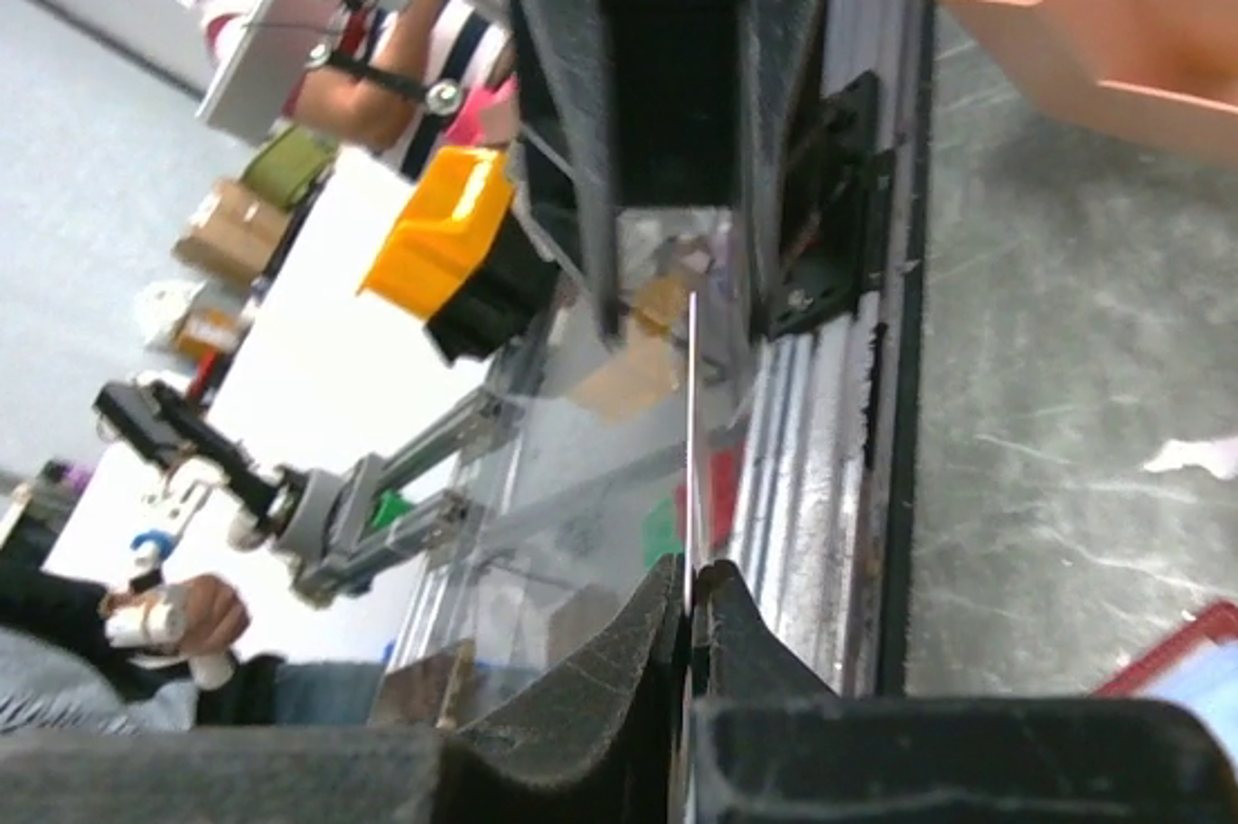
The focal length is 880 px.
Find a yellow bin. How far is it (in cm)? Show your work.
Location: (444, 231)
Endpoints: (403, 310), (488, 148)
Size in the image = sqrt((488 - 403)^2 + (310 - 148)^2) = 183 px
Actual size: about 18.7 cm
Depth = focal length * actual size / size in the image = 880 * 18.7 / 183 = 89.9 cm
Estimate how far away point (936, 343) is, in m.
0.430
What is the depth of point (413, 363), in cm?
214.1
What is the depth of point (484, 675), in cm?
65.7
